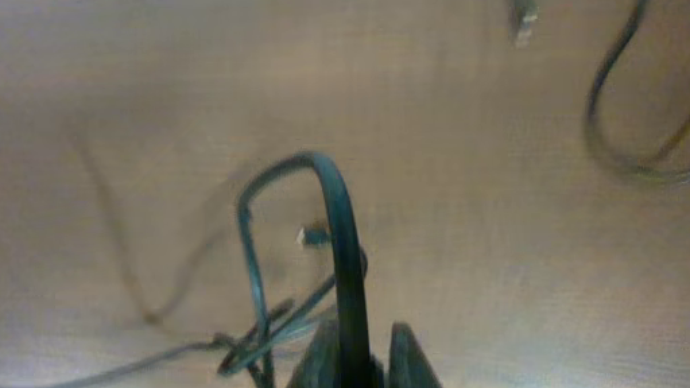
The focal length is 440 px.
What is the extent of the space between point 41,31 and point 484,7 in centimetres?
46.6

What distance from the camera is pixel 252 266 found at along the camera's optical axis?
398 mm

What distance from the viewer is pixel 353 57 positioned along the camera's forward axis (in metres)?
0.417

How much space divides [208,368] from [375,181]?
0.217 m

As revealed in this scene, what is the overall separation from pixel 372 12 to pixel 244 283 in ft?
0.927

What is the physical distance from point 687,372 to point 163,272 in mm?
444

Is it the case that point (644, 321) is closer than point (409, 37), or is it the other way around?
point (644, 321)

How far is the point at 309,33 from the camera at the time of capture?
0.430 m

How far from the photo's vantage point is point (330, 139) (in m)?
0.406

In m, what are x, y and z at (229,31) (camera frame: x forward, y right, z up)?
(0.446, -0.116, 0.164)

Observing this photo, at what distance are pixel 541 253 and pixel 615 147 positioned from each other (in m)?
0.114

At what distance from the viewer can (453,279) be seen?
365 mm

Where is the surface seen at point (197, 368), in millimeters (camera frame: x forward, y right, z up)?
(390, -127, -151)

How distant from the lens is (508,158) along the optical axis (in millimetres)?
374

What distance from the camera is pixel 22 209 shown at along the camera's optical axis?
449 mm

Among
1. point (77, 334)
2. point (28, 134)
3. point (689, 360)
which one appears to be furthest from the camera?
point (28, 134)

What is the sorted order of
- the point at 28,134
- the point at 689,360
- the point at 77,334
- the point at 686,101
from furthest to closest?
the point at 28,134 > the point at 77,334 > the point at 686,101 > the point at 689,360

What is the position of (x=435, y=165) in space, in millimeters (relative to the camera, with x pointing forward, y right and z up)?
(385, 81, 26)

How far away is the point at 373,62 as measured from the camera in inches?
16.24

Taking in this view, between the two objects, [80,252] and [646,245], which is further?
[80,252]

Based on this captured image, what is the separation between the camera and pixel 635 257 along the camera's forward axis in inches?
13.45

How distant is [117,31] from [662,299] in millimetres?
570

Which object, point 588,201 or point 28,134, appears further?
point 28,134
